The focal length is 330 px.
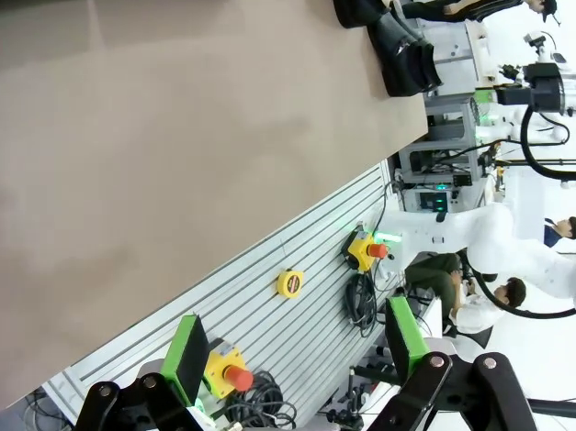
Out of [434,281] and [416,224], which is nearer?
[416,224]

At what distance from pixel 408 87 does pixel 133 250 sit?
0.679 meters

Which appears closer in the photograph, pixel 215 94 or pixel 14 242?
pixel 14 242

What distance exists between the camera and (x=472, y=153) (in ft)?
7.863

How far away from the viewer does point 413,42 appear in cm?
66.4

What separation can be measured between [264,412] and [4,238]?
2.034 ft

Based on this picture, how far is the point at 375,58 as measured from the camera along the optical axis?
0.708 metres

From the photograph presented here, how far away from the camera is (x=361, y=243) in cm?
84.9

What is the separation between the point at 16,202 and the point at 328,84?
0.521 m

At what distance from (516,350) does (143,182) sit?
11.283 ft

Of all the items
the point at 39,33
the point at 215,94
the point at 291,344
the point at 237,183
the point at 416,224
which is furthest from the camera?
the point at 416,224

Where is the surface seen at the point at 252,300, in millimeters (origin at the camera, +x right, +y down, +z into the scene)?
(-72, 169, 649)

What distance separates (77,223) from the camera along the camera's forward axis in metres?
0.285

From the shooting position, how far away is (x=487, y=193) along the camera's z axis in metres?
2.532

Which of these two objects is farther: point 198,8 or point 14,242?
point 198,8

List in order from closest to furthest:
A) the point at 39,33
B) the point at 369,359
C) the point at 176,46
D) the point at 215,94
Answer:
1. the point at 39,33
2. the point at 176,46
3. the point at 215,94
4. the point at 369,359

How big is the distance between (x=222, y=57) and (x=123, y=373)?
0.497 metres

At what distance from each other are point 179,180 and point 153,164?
0.037 m

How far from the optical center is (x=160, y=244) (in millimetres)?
356

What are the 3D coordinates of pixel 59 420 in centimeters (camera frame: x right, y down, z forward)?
(-38.1, 33.8, 38.2)

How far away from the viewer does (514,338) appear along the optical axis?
2.596 meters

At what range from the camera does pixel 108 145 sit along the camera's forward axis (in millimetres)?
306

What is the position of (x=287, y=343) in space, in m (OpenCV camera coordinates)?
(-0.002, 0.294, 0.729)
